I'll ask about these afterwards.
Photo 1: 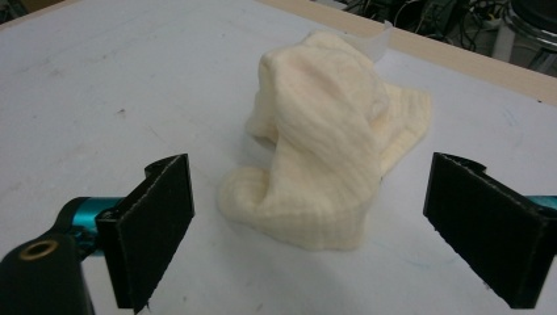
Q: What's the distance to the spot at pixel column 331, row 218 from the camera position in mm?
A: ~161 mm
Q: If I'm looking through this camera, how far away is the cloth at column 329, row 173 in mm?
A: ~161 mm
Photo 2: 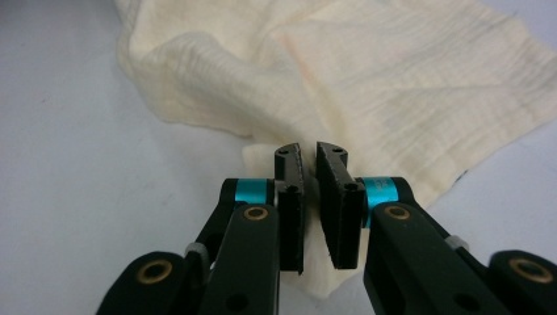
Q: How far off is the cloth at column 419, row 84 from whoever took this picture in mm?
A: ~193 mm
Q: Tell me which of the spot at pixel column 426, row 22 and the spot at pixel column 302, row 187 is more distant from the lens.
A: the spot at pixel column 426, row 22
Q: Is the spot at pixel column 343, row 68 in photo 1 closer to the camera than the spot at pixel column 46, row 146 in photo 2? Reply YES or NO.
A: YES
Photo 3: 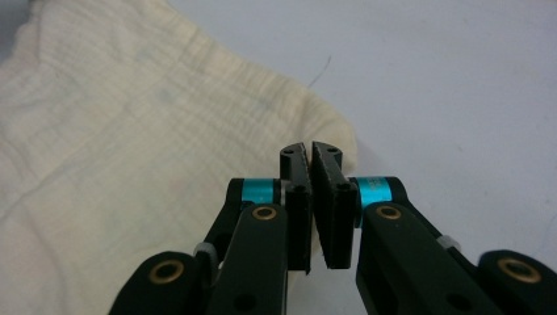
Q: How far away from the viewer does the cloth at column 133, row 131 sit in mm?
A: ~170 mm
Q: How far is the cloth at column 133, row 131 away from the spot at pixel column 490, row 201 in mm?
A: ~190 mm
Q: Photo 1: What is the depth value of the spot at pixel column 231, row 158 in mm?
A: ~226 mm
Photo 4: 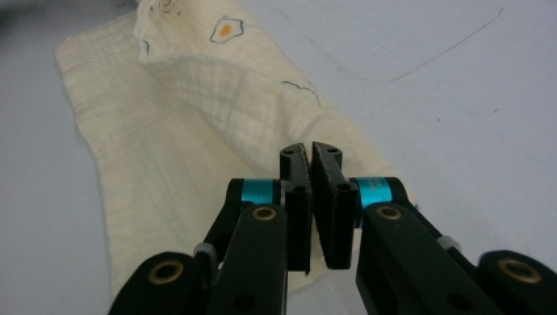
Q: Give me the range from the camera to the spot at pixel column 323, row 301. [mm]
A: ~137 mm
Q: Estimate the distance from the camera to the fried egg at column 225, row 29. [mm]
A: ~234 mm
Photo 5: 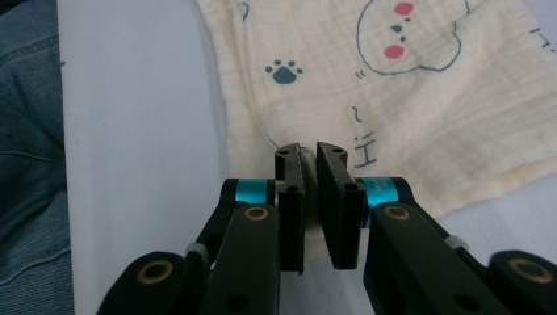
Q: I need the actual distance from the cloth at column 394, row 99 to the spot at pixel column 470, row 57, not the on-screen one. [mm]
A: ~44 mm
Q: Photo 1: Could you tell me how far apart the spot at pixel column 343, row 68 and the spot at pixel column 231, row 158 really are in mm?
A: ~111 mm
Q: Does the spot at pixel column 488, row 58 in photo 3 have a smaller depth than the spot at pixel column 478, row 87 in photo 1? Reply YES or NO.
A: YES
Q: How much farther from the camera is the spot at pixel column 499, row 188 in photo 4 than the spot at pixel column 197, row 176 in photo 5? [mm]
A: 35 mm
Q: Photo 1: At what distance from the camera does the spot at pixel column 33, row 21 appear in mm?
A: ~413 mm
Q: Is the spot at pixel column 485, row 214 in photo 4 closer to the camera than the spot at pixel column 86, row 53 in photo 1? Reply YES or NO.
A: YES
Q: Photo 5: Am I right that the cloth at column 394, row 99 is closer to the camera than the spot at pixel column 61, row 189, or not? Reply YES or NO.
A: YES
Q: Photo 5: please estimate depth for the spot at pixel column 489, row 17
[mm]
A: ~141 mm
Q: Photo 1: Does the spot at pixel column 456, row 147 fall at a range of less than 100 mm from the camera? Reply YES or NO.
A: NO
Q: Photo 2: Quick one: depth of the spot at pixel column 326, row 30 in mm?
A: ~202 mm
